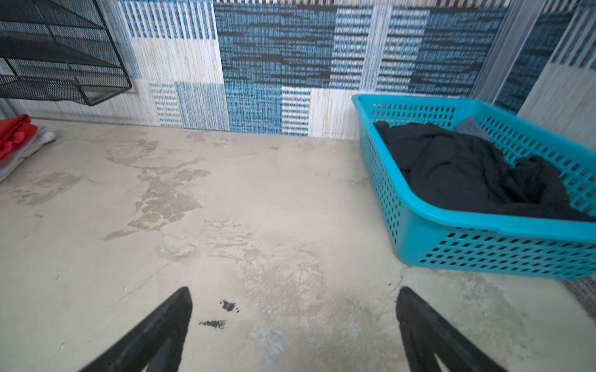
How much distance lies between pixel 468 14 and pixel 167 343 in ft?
1.949

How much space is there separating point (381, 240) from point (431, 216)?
121 millimetres

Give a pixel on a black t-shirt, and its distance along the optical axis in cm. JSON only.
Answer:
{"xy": [467, 170], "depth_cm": 31.2}

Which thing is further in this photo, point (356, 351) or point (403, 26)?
point (403, 26)

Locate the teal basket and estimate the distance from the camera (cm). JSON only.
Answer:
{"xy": [483, 225], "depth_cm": 15.3}

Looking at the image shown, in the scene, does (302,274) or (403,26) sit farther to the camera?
(403,26)

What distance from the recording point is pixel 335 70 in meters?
0.461

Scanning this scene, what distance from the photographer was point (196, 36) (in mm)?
460

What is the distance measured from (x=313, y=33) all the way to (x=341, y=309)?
18.34 inches

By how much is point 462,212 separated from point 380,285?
0.110 meters

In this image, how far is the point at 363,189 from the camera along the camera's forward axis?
353mm

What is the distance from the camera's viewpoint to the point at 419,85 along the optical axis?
0.453m

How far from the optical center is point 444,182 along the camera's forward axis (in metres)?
0.287

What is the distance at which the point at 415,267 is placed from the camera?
0.792 feet

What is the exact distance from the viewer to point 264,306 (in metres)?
0.205

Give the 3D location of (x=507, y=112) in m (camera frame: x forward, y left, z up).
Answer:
(0.357, -0.364, 0.115)

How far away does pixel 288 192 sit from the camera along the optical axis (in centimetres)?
34.4

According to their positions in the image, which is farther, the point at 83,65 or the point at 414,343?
the point at 83,65

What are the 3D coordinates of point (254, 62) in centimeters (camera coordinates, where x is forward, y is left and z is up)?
(47.3, 9.0, 25.7)
